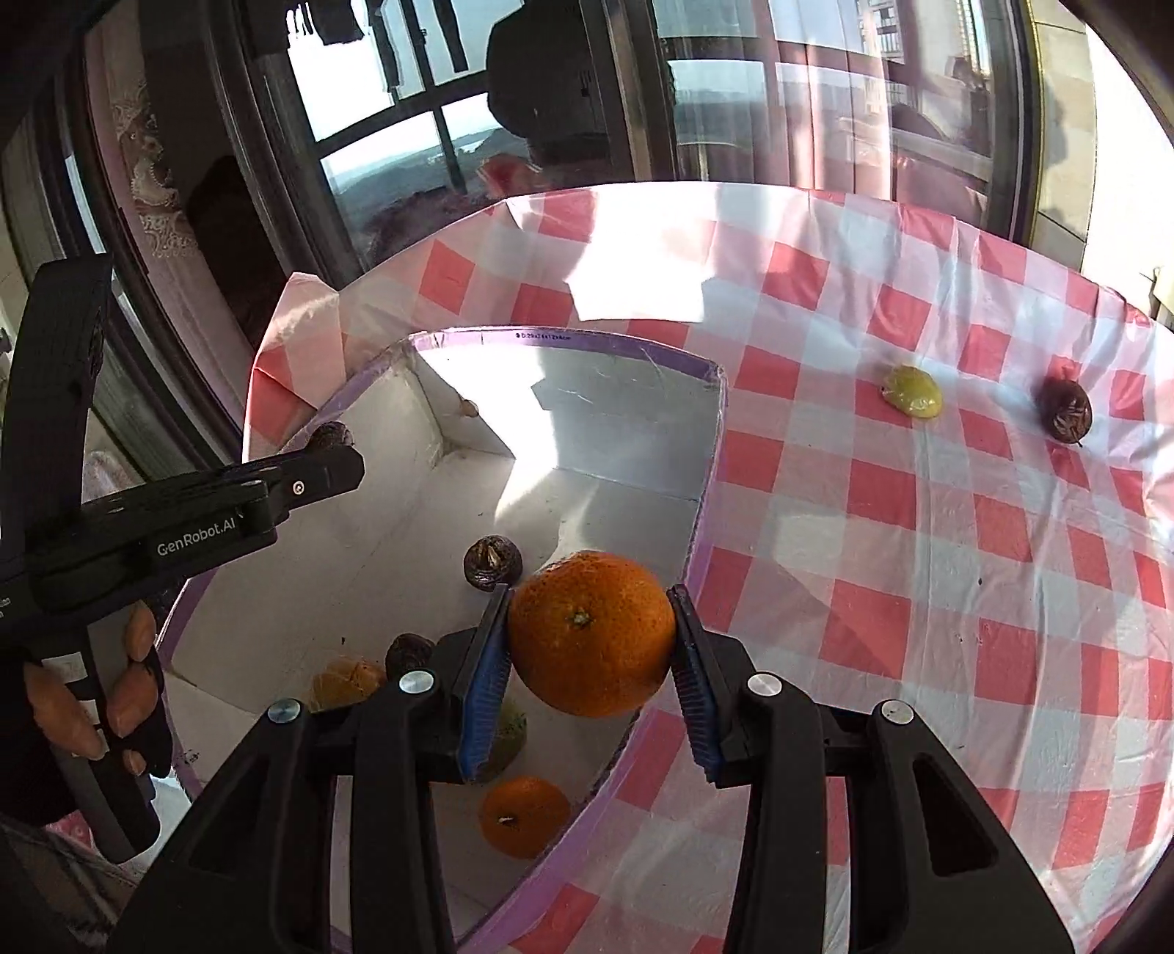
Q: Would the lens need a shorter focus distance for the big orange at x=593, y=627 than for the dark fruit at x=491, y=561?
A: yes
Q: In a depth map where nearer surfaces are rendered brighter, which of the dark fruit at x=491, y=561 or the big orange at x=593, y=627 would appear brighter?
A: the big orange
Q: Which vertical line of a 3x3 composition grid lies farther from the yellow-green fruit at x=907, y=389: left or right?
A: left
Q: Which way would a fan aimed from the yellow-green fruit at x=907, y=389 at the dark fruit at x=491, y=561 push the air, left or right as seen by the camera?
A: left
